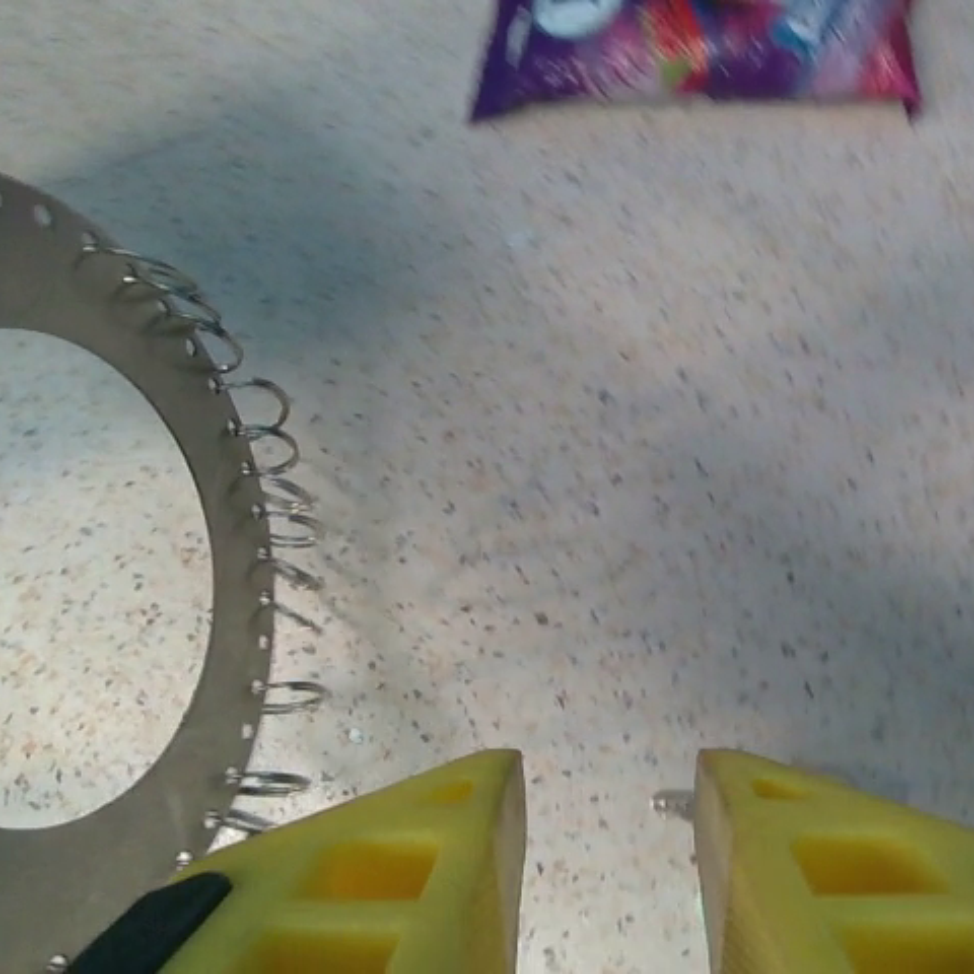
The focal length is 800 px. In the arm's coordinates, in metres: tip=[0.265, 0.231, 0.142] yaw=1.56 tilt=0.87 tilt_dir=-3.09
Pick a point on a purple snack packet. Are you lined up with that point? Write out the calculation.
Purple snack packet: pixel (557, 49)
Spot straight below the gripper: (643, 818)
Gap right in the image ≈ -0.023 m
Gap up in the image ≈ 0.259 m
Image right, in the arm's axes = (cos(yaw), sin(yaw)) = (cos(1.56), sin(1.56)) = (0.011, 1.000)
Image up, in the arm's axes = (-sin(yaw), cos(yaw)) = (-1.000, 0.011)
Move = gap right · image right + gap up · image up = -0.023 · (0.011, 1.000) + 0.259 · (-1.000, 0.011) = (-0.259, -0.020) m
Goal = tip + move = (0.265, 0.231) + (-0.259, -0.020) = (0.006, 0.211) m
Length of the move = √((-0.259)² + (-0.020)²) = 0.260 m
Lined up (within 0.02 m)? 0.260 ≥ 0.02, so no
